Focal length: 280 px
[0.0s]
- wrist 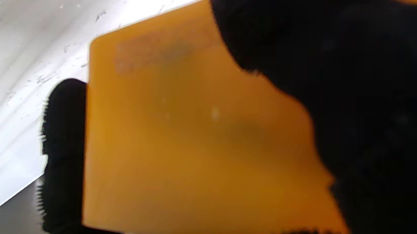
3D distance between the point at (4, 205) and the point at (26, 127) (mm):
192
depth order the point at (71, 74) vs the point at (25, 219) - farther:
point at (25, 219)
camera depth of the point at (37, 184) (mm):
459
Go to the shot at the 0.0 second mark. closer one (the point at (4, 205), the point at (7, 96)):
point at (7, 96)
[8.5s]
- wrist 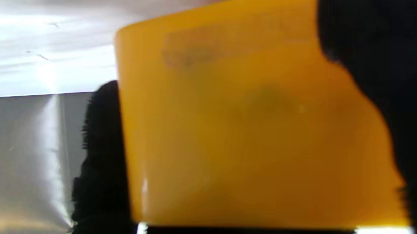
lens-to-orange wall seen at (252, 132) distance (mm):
81
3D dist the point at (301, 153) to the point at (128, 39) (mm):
66
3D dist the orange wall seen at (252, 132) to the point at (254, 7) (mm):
38
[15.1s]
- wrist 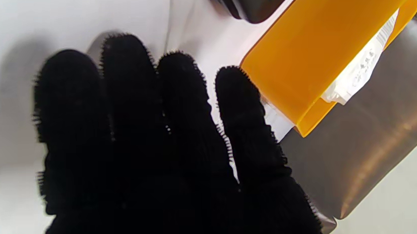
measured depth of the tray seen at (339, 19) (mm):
172
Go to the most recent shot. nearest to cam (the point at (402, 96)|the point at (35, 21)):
point at (35, 21)
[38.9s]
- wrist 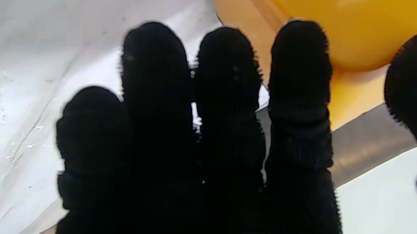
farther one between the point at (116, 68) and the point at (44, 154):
point at (44, 154)
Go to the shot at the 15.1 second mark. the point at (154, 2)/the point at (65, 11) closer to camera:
point at (65, 11)
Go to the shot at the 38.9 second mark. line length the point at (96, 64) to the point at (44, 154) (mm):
135
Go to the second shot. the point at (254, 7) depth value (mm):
81
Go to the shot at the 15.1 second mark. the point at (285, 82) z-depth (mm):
181
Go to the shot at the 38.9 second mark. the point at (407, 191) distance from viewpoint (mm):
431
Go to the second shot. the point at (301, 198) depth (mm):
78
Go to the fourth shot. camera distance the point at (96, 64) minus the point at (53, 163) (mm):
-112
